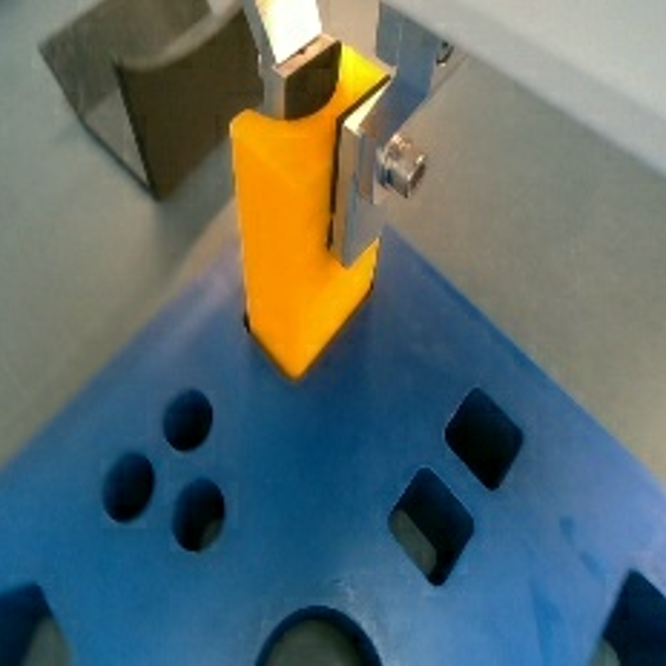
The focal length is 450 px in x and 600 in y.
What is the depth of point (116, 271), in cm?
25.4
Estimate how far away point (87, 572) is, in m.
0.146
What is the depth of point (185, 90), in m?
0.251
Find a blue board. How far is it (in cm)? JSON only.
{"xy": [196, 500], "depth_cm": 16.5}
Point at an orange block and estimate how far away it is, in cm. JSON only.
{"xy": [297, 294], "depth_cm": 14.5}
